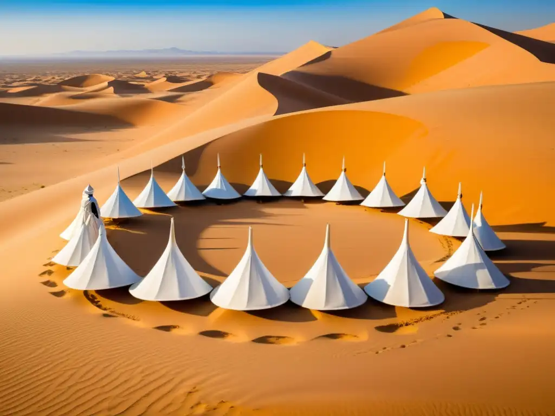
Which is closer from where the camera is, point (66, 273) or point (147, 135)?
point (66, 273)

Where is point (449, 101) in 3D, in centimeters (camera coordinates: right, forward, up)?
(932, 2894, 581)

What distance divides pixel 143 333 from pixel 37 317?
2.54 m

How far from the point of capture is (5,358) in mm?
9789

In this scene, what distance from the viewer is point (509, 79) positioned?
4428cm

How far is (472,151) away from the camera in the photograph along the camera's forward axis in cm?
2388

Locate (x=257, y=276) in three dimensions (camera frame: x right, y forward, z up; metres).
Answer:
(-0.47, 12.72, -1.64)

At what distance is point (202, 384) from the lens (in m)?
9.06

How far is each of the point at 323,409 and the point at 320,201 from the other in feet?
55.2

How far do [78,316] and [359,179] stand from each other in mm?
17022

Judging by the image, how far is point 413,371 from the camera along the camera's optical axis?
30.3 ft

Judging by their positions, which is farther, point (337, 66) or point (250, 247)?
point (337, 66)

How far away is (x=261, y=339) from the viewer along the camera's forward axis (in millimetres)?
11359

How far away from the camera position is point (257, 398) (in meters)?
8.42

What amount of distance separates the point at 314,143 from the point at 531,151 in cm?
1090

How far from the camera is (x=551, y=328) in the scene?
11055mm

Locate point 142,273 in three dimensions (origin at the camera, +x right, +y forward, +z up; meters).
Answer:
(-3.88, 15.27, -1.89)

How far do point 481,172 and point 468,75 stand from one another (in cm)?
3194

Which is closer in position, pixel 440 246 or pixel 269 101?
pixel 440 246

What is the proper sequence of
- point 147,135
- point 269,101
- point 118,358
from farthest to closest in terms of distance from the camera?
point 147,135
point 269,101
point 118,358

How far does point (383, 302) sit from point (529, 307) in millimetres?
3468

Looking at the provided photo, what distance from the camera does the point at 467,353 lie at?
1000 cm

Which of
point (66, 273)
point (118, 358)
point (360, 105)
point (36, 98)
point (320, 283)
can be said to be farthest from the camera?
point (36, 98)
